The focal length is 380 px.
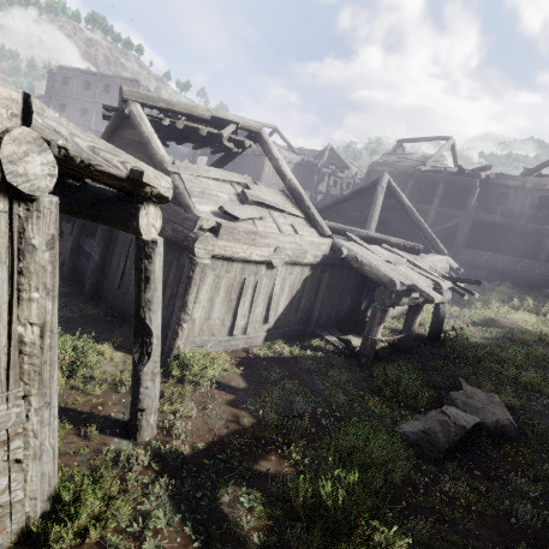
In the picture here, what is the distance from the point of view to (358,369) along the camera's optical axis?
10897mm

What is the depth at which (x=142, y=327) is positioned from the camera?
19.1 ft

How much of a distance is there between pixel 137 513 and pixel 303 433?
11.1 ft

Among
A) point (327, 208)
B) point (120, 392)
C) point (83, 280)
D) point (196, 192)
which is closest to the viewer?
point (120, 392)

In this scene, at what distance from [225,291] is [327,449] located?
14.5 ft

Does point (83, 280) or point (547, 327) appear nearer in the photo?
point (83, 280)

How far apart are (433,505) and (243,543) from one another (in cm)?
333

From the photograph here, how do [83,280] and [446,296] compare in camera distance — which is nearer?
[83,280]

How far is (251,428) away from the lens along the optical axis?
7242 mm

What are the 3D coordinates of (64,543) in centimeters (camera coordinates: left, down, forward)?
(248, 316, 433)

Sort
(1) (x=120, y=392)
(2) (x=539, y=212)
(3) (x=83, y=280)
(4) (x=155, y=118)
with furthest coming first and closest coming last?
(2) (x=539, y=212)
(3) (x=83, y=280)
(4) (x=155, y=118)
(1) (x=120, y=392)

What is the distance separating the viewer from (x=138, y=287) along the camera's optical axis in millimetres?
5644

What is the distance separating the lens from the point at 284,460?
21.6 feet

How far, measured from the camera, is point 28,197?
3.49 m

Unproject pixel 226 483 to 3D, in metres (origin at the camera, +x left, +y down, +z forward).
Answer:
(0.74, 3.16, 5.75)

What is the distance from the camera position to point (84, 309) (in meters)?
10.4

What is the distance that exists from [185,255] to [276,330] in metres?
3.96

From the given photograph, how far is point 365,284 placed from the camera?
14034 millimetres

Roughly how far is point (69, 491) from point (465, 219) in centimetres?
2867

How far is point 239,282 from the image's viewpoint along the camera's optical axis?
9.98 m

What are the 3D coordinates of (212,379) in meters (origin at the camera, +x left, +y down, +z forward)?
(1.42, 2.34, 8.50)

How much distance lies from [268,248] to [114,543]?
725 centimetres

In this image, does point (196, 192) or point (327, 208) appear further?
point (327, 208)
